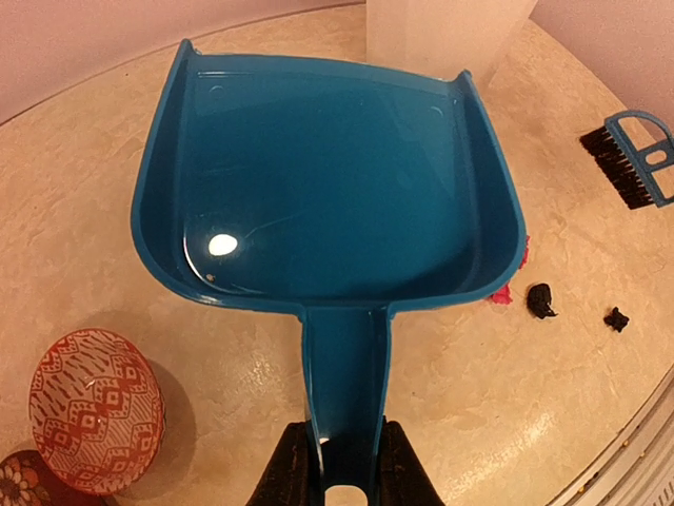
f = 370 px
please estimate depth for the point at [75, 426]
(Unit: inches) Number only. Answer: 9
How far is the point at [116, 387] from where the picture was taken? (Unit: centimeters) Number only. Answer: 25
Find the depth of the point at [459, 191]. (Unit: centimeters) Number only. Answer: 13
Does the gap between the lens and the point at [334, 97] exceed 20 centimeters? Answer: no
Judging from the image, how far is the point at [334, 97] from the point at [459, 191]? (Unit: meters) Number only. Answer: 0.06
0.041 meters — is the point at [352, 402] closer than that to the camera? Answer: no
